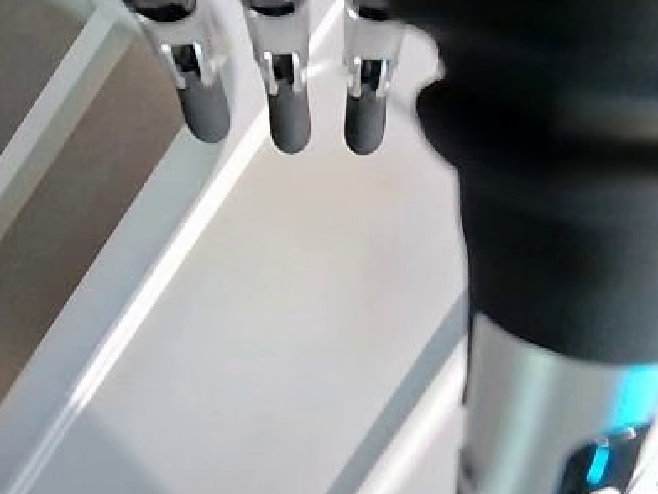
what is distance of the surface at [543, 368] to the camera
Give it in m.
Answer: roughly 0.065m
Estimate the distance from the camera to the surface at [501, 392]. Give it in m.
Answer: roughly 0.070m
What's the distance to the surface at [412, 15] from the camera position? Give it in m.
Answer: roughly 0.065m
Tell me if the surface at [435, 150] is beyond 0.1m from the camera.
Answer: no
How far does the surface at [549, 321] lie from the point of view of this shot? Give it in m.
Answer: roughly 0.062m
